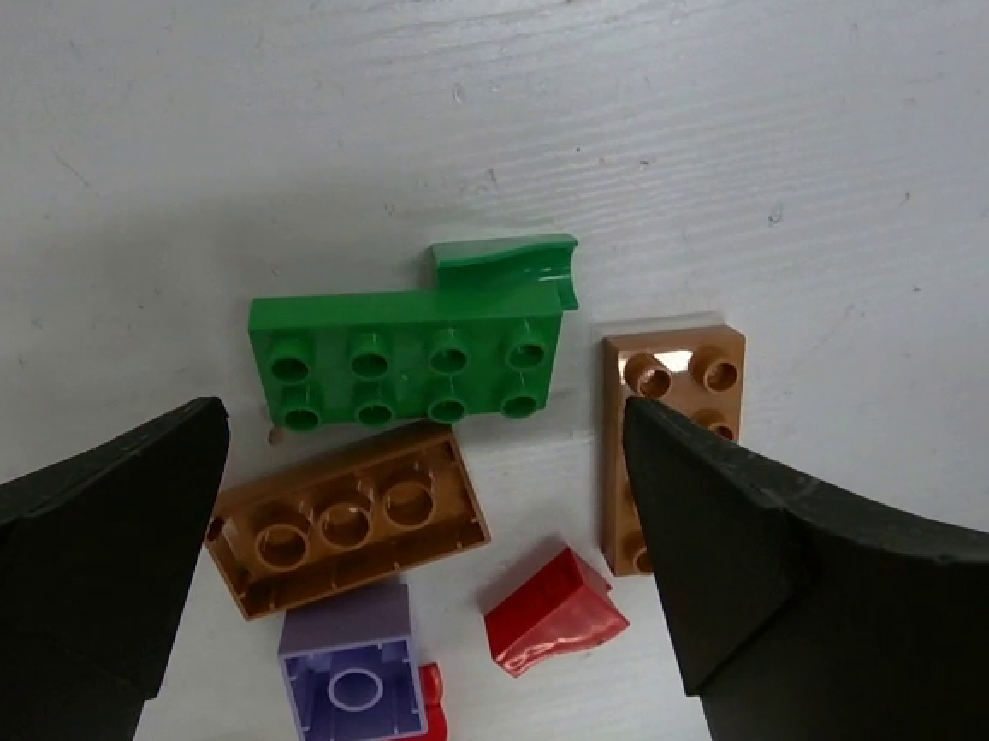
Working left-to-right across the frame, which of the red lego @ (562, 613) and the purple lego @ (348, 656) gets handled last, the purple lego @ (348, 656) or the red lego @ (562, 613)?
=> The red lego.
To close the gap between the purple lego @ (348, 656) and the red lego @ (562, 613) by moving only the red lego @ (562, 613), which way should the arm slide it in the image, left or right?
=> Left.
If this image were a map with north pointing down, which of the dark green lego @ (462, 348) or the purple lego @ (348, 656) would lie further north?
=> The purple lego.
